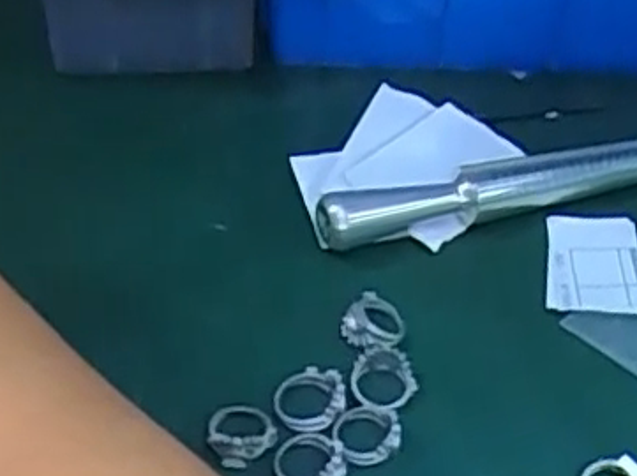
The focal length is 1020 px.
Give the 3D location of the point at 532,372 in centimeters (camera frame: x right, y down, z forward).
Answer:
(7.7, 4.9, 36.6)

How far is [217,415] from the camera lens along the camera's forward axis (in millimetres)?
340

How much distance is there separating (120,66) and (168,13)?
0.045 meters

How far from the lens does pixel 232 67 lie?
0.483 metres

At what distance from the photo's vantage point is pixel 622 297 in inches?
14.93

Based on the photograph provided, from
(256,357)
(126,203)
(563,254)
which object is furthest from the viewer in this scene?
(126,203)

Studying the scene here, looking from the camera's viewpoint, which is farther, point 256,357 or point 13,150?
point 13,150

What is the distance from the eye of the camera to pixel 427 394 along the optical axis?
1.170 feet

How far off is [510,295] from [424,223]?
0.044 m

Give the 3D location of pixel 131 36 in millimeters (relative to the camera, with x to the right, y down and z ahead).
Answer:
(-87, -94, 480)

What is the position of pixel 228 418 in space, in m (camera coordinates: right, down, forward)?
(-0.029, 0.060, 0.340)

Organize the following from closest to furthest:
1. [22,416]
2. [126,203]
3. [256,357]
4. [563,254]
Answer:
[22,416] → [256,357] → [563,254] → [126,203]

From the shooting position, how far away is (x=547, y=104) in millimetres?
473

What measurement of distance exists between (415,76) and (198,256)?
0.152 m

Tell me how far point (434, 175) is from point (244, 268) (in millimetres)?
86

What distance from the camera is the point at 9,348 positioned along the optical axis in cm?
29.1

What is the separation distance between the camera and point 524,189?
0.409 meters

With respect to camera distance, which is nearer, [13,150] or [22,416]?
[22,416]

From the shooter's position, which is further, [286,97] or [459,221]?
[286,97]

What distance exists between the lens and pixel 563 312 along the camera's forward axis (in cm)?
37.8

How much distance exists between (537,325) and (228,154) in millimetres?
152

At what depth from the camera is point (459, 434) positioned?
0.345m

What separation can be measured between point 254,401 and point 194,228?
9.7 cm
